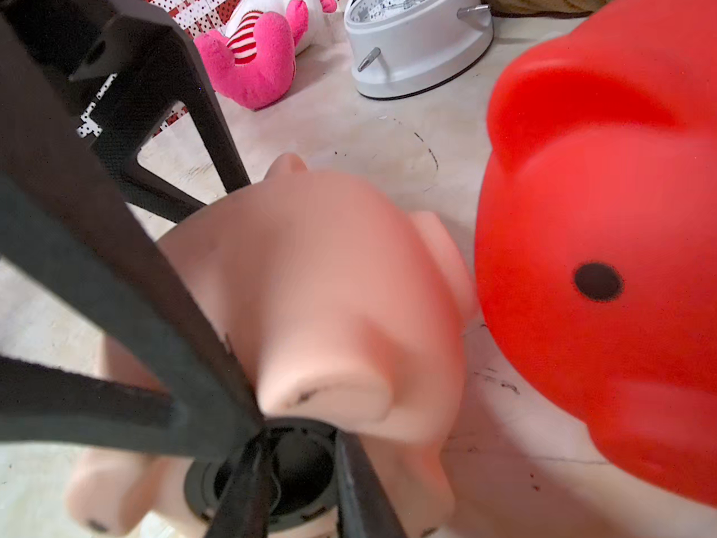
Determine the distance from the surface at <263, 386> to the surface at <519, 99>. around 77 millimeters
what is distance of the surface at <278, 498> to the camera around 101 millimeters
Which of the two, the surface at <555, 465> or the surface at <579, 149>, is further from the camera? the surface at <555, 465>
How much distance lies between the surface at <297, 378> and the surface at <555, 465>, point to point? around 105 millimeters
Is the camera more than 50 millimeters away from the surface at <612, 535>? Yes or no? yes
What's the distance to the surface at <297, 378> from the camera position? around 69 millimeters
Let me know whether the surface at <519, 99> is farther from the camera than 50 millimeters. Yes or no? yes
